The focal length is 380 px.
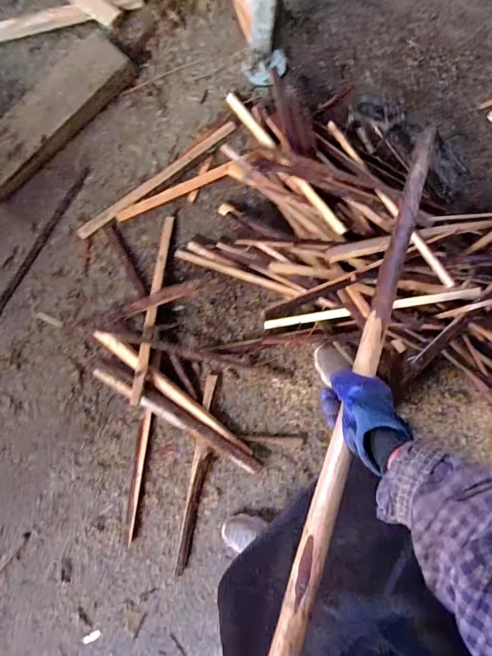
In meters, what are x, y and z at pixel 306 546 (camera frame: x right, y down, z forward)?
(0.059, 0.216, 0.372)

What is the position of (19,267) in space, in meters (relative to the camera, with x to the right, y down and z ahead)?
(-0.626, -0.167, 1.041)

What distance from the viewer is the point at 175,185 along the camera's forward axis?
1.03 metres

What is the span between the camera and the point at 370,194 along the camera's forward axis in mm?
918

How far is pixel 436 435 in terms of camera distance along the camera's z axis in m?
0.97

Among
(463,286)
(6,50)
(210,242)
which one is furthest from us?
(6,50)

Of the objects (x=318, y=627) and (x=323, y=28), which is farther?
(x=323, y=28)

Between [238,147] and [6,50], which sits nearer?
[238,147]

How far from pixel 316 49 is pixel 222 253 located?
64.5 centimetres

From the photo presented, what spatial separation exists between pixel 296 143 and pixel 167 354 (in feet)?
2.04

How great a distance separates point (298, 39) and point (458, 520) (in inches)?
48.50

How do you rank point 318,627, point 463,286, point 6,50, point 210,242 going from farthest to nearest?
point 6,50 → point 210,242 → point 463,286 → point 318,627

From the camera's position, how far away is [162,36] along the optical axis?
3.496 feet

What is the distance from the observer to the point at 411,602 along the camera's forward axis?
40.5 cm

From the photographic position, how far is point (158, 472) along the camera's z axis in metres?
0.96

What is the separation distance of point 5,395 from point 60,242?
43.0 cm

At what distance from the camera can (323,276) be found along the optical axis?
0.87 metres

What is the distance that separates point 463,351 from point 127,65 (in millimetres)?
1148

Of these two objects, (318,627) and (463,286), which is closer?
(318,627)

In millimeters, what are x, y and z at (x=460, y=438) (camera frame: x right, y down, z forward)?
(557, 286, 977)

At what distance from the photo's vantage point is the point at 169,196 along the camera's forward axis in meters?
1.03

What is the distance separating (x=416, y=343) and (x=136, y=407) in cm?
69.5

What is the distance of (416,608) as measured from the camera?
40.0 cm
